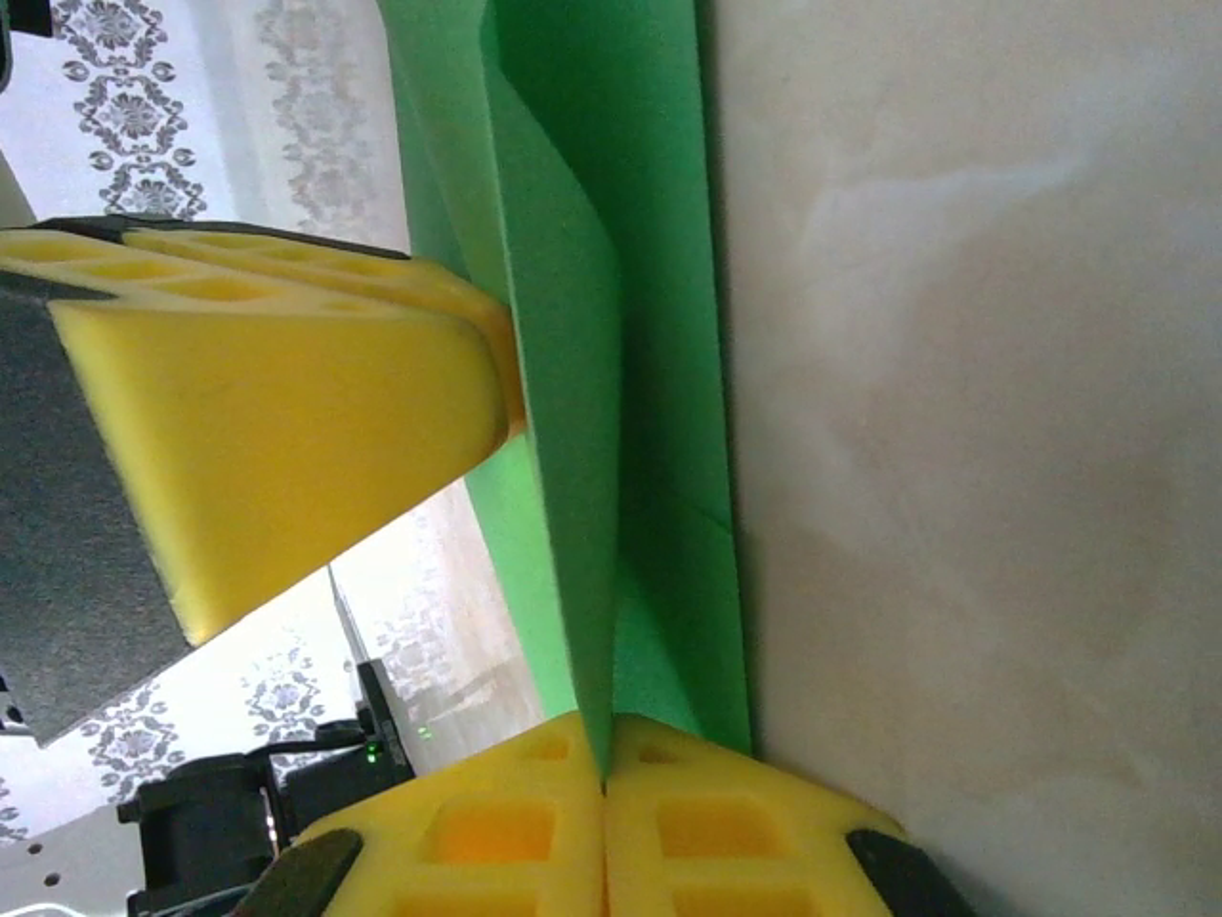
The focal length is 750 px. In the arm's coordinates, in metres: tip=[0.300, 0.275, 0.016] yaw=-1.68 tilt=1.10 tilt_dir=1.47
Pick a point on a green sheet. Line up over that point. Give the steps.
Green sheet: pixel (613, 295)
Spot straight below the gripper: (682, 723)
Gap right in the image ≈ -0.004 m
Gap up in the image ≈ 0.056 m
Image right, in the arm's axes = (cos(yaw), sin(yaw)) = (cos(-1.68), sin(-1.68)) = (-0.109, -0.994)
Image up, in the arm's axes = (-sin(yaw), cos(yaw)) = (0.994, -0.109)
Move = gap right · image right + gap up · image up = -0.004 · (-0.109, -0.994) + 0.056 · (0.994, -0.109) = (0.056, -0.002) m
Goal = tip + move = (0.300, 0.275) + (0.056, -0.002) = (0.356, 0.273) m
Length of the move = √(0.056² + (-0.002)²) = 0.056 m
Lined up before moving (within 0.02 m)? 0.056 ≥ 0.02, so no
